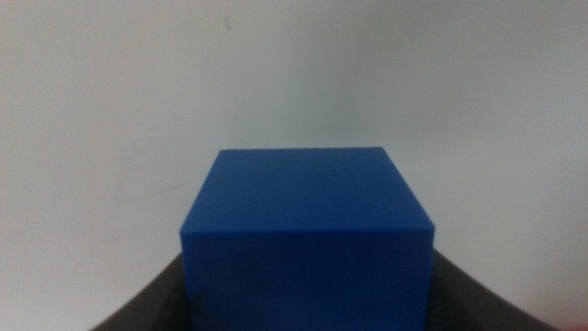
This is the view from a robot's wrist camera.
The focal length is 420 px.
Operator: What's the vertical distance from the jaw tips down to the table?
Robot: 6.6 cm.
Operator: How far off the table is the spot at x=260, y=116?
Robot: 0.0 cm.
